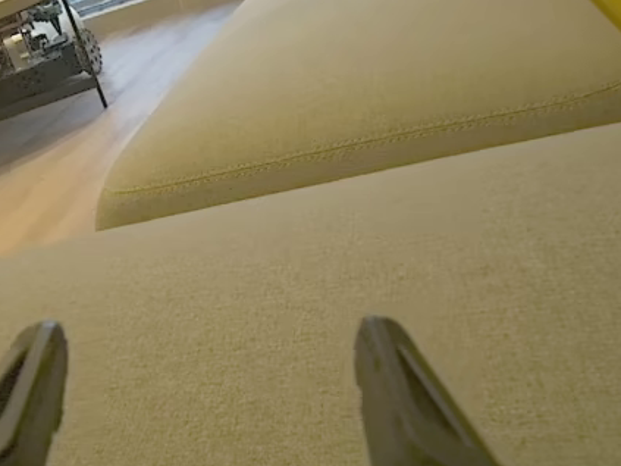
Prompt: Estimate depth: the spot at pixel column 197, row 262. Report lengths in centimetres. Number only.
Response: 43.5

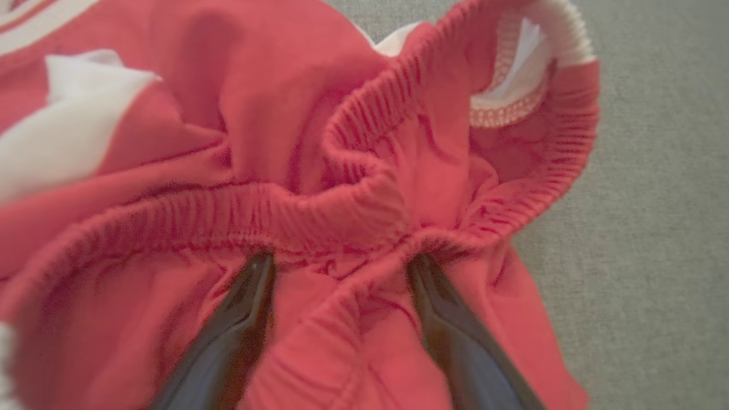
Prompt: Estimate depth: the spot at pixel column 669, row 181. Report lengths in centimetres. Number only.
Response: 14.3

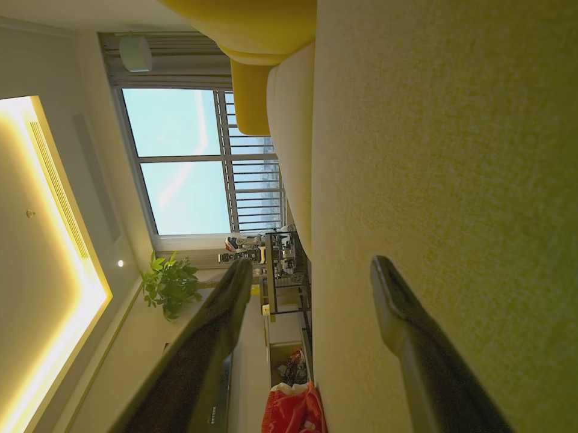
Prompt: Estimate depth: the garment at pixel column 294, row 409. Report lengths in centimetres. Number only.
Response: 47.7

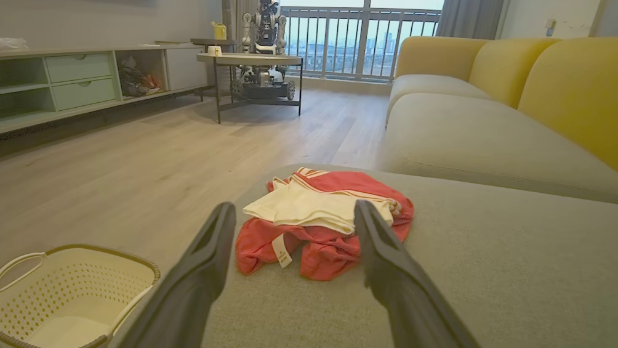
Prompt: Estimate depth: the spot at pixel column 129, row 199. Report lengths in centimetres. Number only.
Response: 116.1

